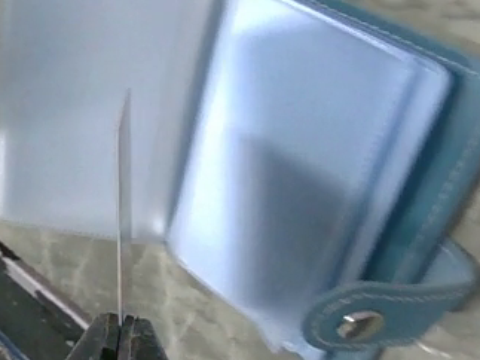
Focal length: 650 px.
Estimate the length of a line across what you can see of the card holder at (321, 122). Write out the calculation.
True size ≈ 13.8 cm
Edge pixels: (0, 44), (446, 239)
Apparent size = √((446 − 0)² + (239 − 44)²) = 487 px
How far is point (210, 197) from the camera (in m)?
0.205
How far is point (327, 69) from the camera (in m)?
0.158
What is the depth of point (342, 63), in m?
0.155
